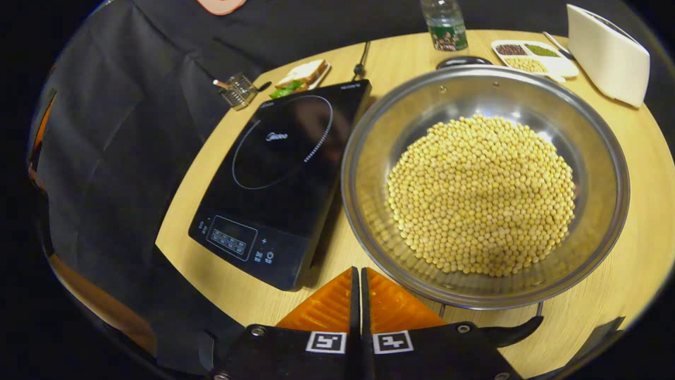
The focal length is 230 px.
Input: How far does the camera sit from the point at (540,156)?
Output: 156 millimeters
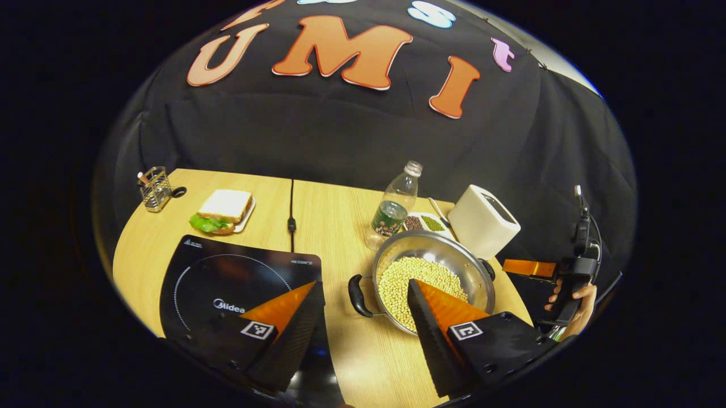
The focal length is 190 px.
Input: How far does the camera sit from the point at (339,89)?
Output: 419 millimeters
